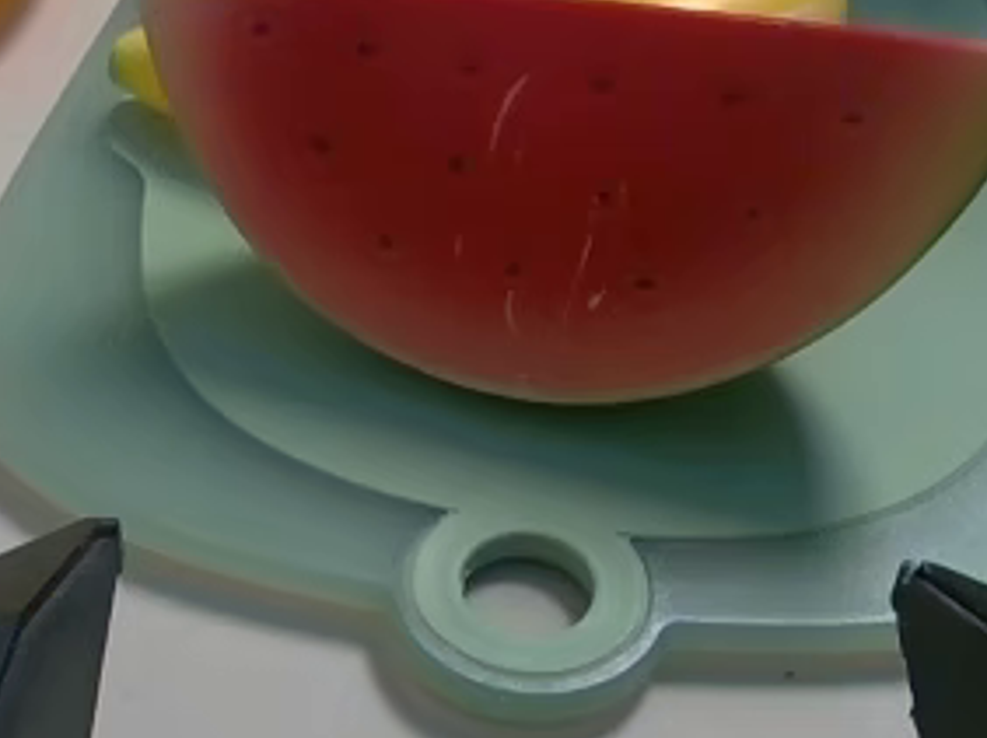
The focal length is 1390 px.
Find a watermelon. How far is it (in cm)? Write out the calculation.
Location: (544, 197)
Edge pixels: (194, 149), (930, 241)
Apparent span = √((930 − 194)² + (241 − 149)²) = 742 px
True span ≈ 11.6 cm
Distance = focal length × true span ÷ apparent span = 1390 × 11.6 ÷ 742 = 21.7 cm
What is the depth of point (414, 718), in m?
0.200
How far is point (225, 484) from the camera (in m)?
0.225
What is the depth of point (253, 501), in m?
0.222
